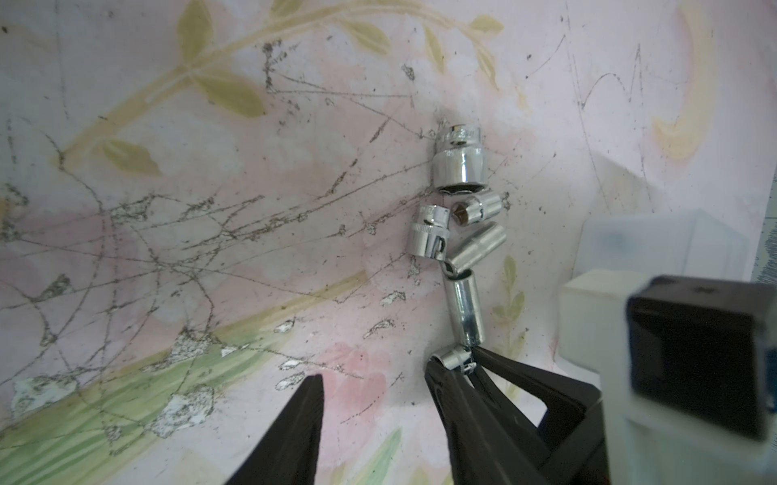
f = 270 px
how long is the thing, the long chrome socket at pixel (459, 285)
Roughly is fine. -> 5 cm
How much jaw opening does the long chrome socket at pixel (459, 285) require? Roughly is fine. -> 2 cm
